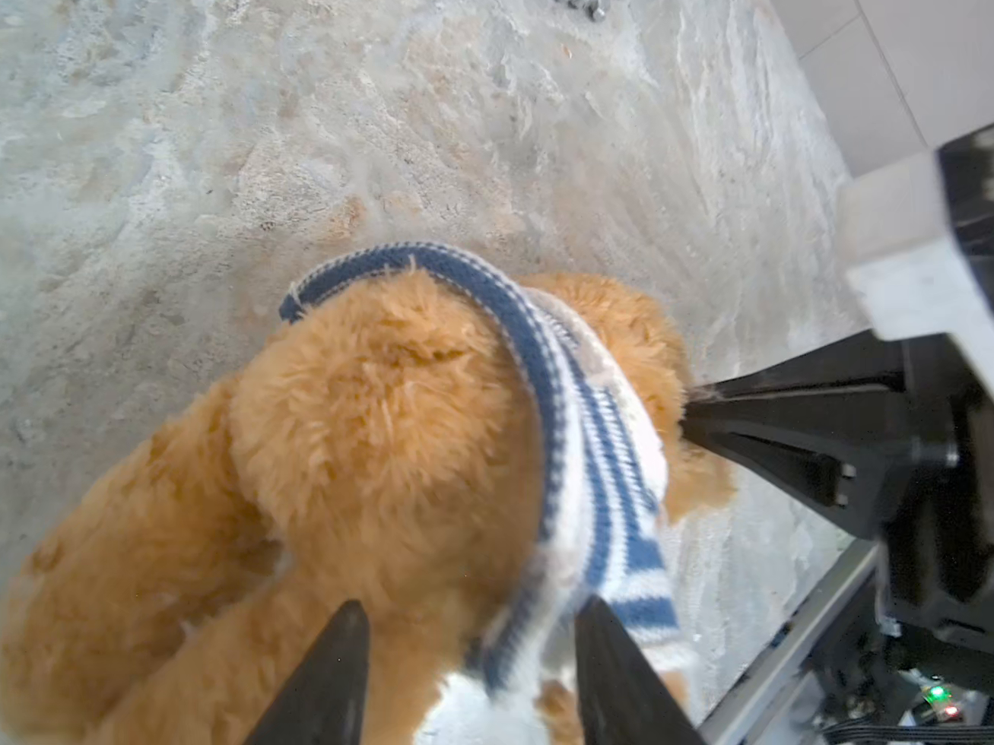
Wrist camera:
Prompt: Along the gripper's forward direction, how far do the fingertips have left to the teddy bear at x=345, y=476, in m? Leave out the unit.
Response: 0.032

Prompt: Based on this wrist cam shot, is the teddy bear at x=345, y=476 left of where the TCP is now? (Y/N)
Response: Y

